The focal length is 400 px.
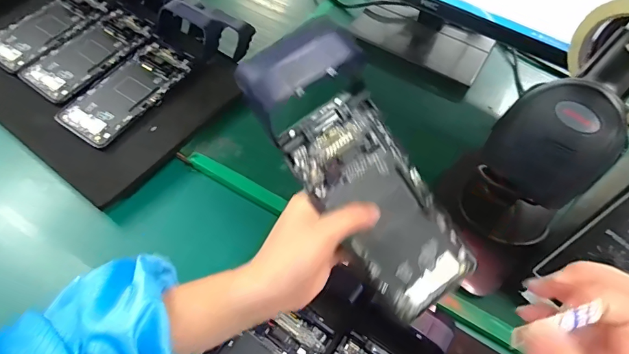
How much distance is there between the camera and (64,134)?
0.463m

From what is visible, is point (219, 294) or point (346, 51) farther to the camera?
point (219, 294)

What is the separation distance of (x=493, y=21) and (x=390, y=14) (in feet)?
0.574

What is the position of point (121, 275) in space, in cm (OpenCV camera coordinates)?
(-14.6, 7.5, 30.4)

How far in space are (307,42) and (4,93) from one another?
1.426ft

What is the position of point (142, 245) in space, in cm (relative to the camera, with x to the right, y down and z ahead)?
(-21.0, 8.4, 49.1)

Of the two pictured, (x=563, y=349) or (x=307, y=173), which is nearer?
(x=563, y=349)

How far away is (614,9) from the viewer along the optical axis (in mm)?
312

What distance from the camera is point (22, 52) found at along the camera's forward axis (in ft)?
1.671

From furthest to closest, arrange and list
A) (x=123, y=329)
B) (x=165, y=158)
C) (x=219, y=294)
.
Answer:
1. (x=165, y=158)
2. (x=219, y=294)
3. (x=123, y=329)

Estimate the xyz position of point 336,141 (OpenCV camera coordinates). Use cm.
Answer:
(1.6, -2.6, 29.5)

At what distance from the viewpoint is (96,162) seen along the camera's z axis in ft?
1.477

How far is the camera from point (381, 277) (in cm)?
30.0

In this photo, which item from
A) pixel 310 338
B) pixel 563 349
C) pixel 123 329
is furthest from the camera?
pixel 310 338

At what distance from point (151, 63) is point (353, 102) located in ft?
1.104

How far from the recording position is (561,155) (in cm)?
25.4

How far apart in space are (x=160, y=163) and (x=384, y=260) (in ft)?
0.969

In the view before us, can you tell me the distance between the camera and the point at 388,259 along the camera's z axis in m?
0.301

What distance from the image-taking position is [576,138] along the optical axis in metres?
0.244

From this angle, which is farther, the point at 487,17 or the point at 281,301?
the point at 487,17

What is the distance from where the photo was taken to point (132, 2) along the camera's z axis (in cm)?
55.4

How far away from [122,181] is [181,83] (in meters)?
0.147

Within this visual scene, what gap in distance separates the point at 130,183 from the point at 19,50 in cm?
25.1
